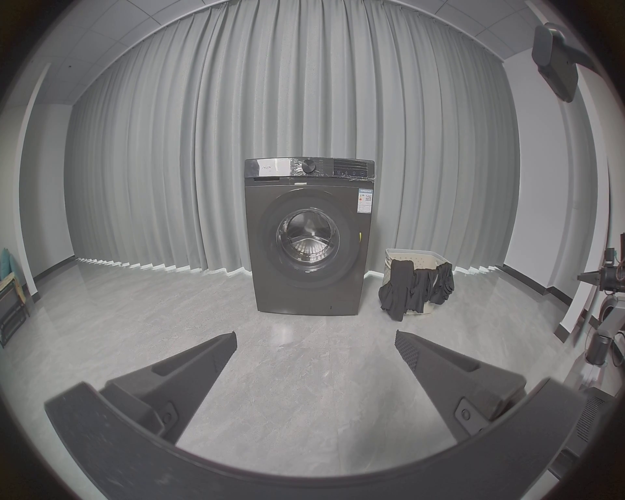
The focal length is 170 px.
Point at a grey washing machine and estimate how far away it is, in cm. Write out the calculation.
Position in the image: (307, 207)
Edge pixels: (247, 234), (369, 237)
Apparent size = sqrt((369 - 247)^2 + (237 - 234)^2) = 122 px
Real size: about 58.9 cm
Distance = focal length * real size / apparent size = 170 * 58.9 / 122 = 82.1 cm
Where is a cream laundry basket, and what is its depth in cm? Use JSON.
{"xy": [424, 259], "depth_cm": 104.9}
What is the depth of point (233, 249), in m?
1.400
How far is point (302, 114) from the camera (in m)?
1.071
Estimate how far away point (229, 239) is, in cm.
135.7
